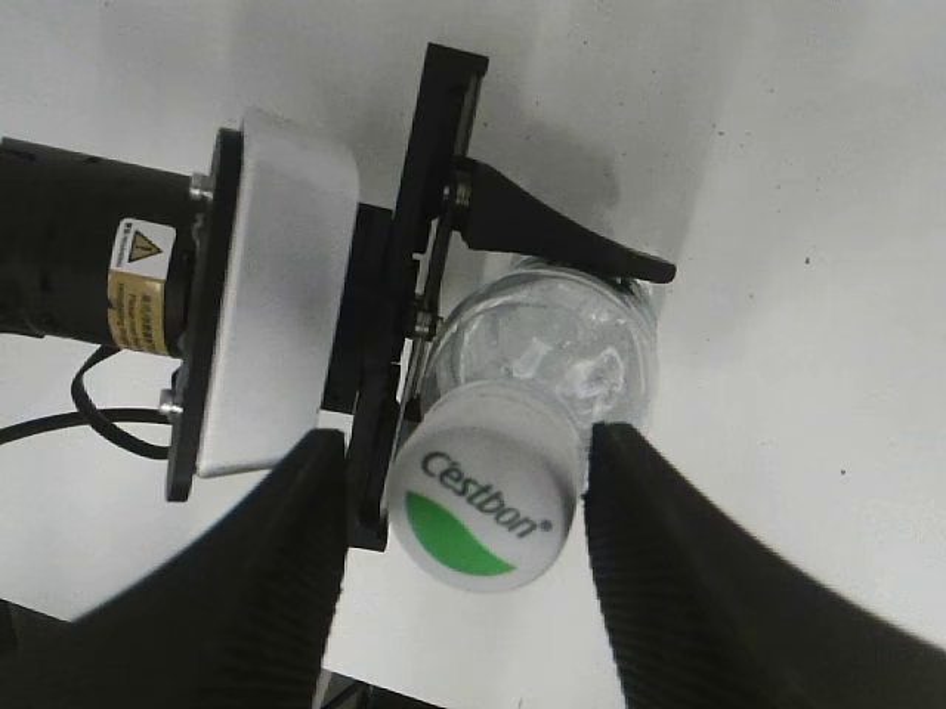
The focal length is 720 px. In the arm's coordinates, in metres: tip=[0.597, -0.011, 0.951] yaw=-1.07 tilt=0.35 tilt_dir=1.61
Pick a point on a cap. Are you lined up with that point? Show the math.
Cap: pixel (481, 507)
Going straight down, the gripper lands at: (469, 479)
Gap right in the picture ≈ 0.004 m
Gap up in the picture ≈ 0.000 m
Picture right, in the arm's axes = (cos(yaw), sin(yaw)) = (cos(-1.07), sin(-1.07)) = (0.480, -0.877)
Picture up, in the arm's axes = (-sin(yaw), cos(yaw)) = (0.877, 0.480)
Move = gap right × picture right + gap up × picture up = 0.004 × (0.480, -0.877) + 0.000 × (0.877, 0.480) = (0.002, -0.004) m
Target = tip + move = (0.597, -0.011) + (0.002, -0.004) = (0.599, -0.015) m
Length of the move = √(0.002² + (-0.004)²) = 0.004 m
Lined up (within 0.02 m)? 0.004 < 0.02, so yes
